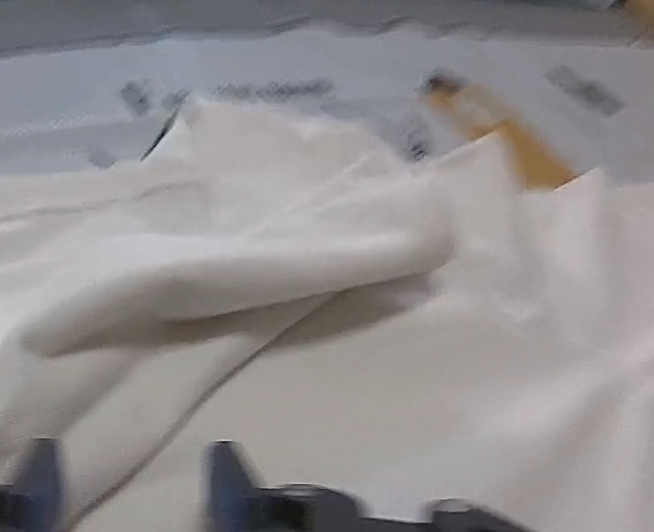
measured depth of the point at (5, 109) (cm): 30.6
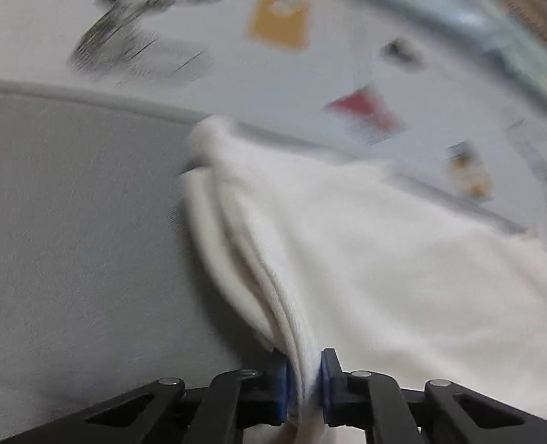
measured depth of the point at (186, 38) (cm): 30.1
